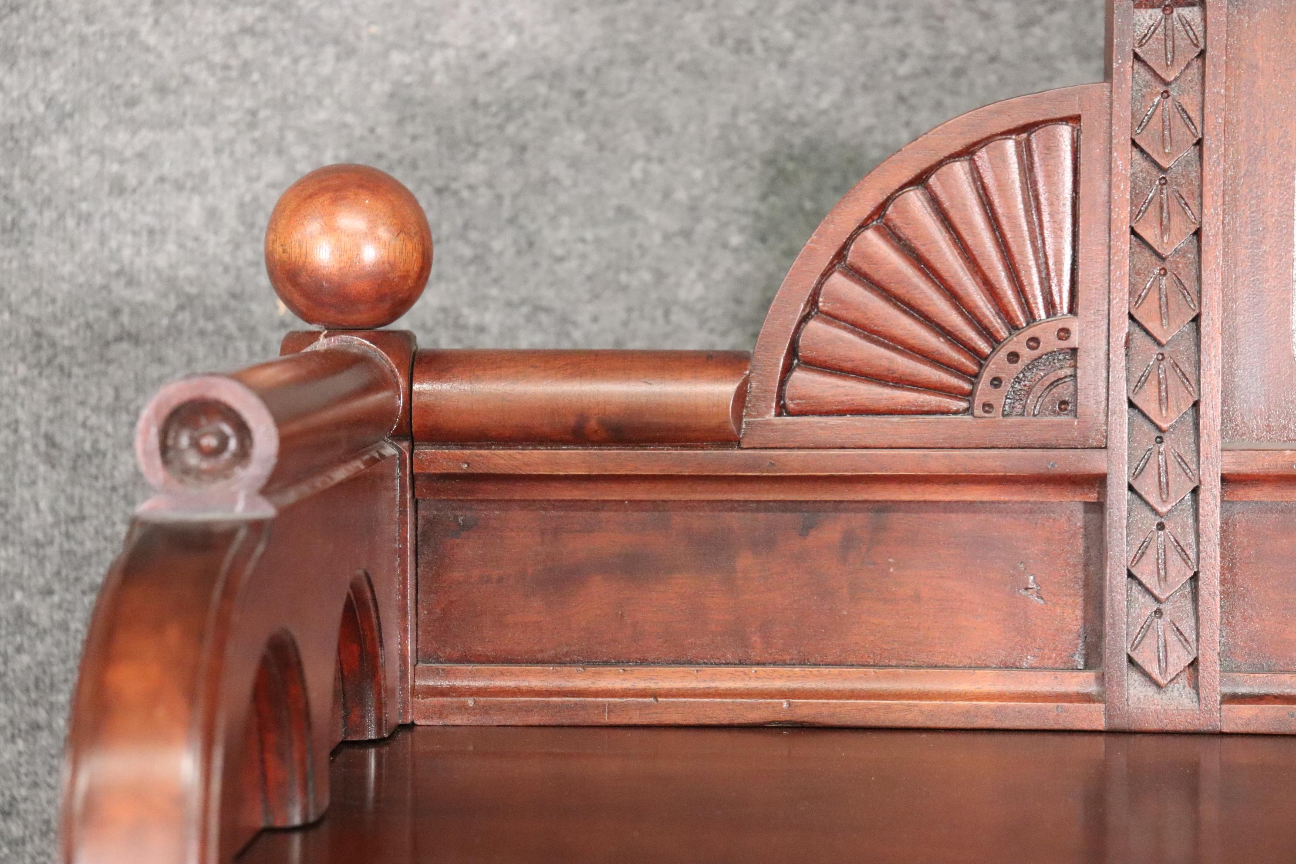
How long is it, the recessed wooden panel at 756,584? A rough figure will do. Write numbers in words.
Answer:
nine inches
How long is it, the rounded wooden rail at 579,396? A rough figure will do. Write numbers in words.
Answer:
five inches
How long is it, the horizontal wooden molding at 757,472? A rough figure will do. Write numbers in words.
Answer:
nine inches
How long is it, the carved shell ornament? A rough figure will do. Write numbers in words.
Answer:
five inches
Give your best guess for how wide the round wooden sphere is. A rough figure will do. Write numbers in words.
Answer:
two inches
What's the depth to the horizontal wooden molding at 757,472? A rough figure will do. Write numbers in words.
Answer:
twenty-seven inches
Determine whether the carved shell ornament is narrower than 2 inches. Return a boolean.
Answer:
false
